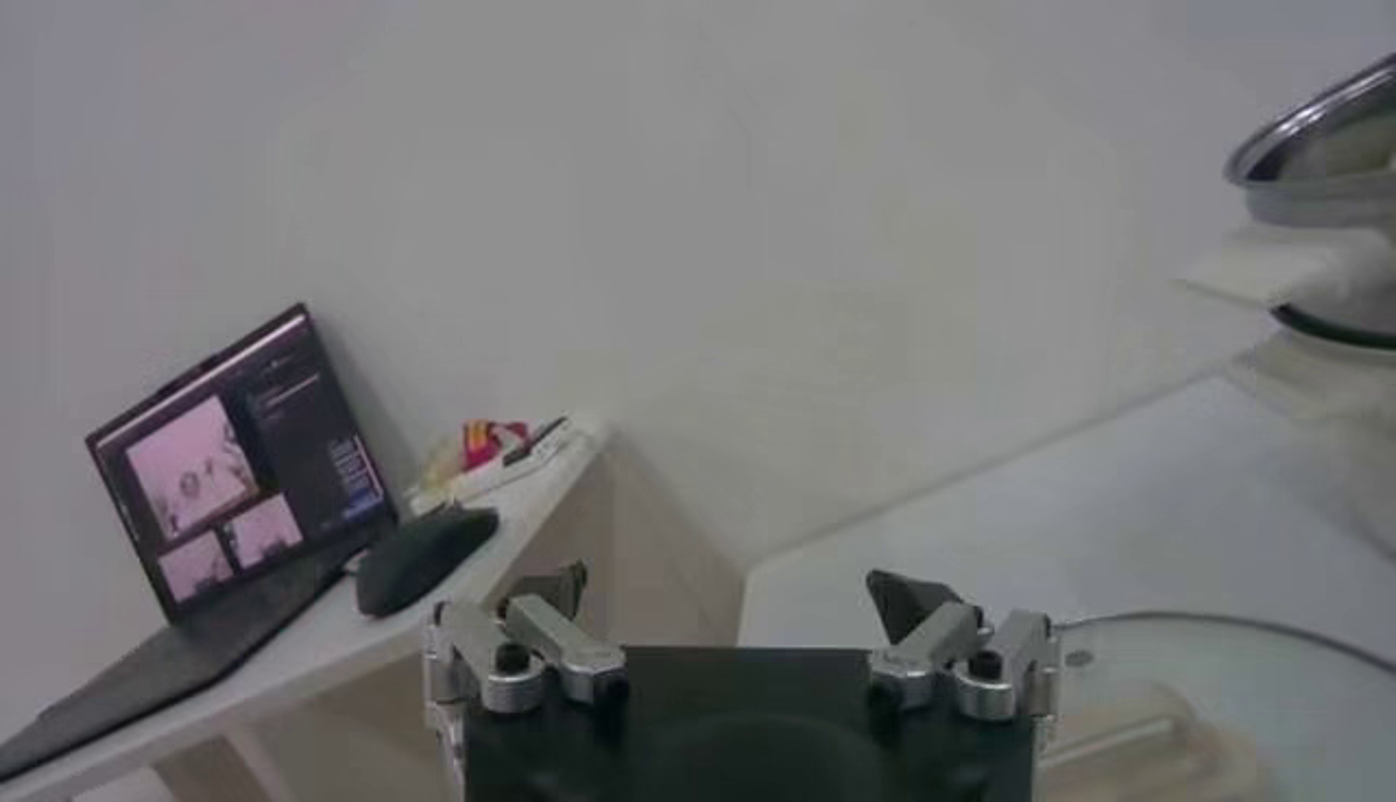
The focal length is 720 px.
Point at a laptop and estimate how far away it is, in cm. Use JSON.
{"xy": [234, 463], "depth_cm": 78.1}
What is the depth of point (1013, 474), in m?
0.64
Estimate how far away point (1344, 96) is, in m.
0.37
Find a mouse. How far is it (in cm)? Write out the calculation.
Pixel: (408, 561)
Edges: (358, 600), (480, 508)
Size in the image = √((480 − 358)² + (600 − 508)²) = 153 px
Physical size ≈ 9.7 cm
Depth = focal length × physical size ÷ size in the image = 720 × 9.7 ÷ 153 = 45.6 cm
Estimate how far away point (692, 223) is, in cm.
65.6
